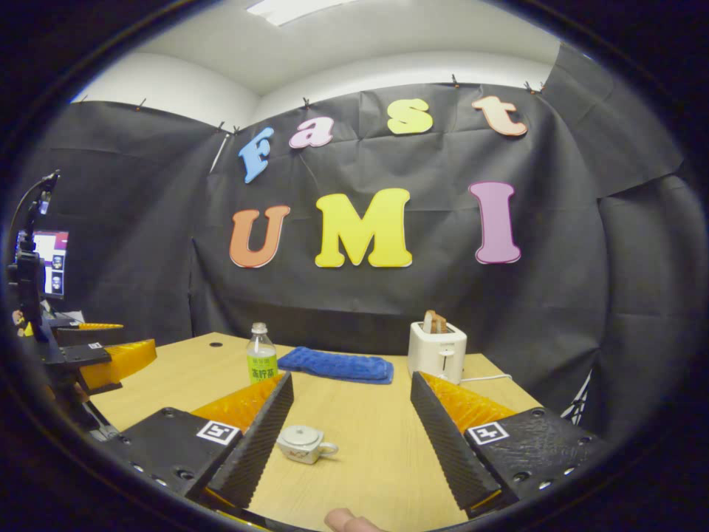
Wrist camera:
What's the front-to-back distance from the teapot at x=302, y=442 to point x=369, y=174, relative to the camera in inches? 24.8 in.
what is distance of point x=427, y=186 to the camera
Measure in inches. 30.0 in.
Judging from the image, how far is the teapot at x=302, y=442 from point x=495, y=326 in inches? 27.0 in.
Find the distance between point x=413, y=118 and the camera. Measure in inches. 32.3 in.
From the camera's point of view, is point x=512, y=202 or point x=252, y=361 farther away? Point x=512, y=202.
